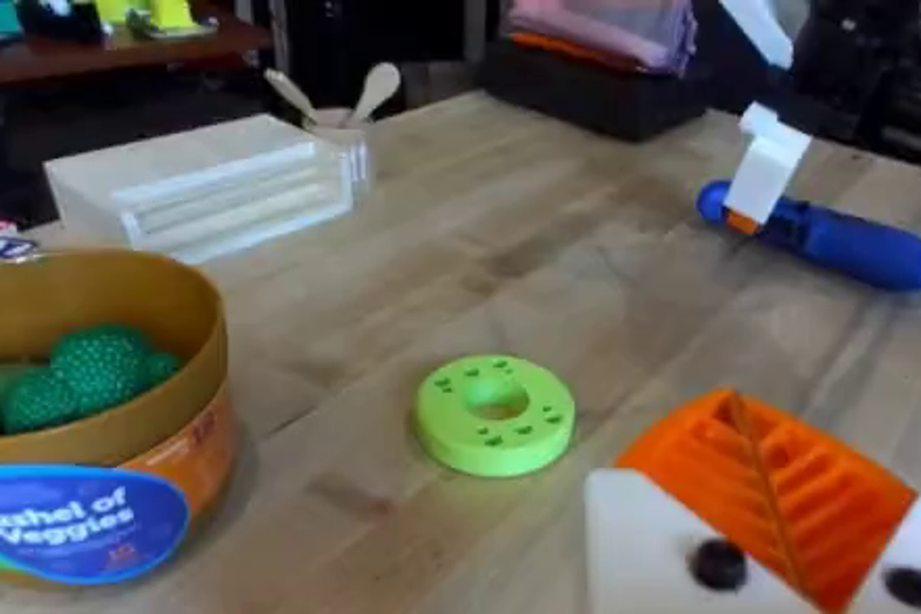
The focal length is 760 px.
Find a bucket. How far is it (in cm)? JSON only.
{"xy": [65, 504], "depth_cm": 28.0}
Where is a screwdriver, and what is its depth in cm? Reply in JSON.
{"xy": [865, 249], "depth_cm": 59.7}
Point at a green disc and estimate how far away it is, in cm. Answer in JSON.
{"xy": [493, 416], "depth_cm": 43.1}
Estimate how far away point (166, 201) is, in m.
0.527
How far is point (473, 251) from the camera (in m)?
0.599
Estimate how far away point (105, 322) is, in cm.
37.1
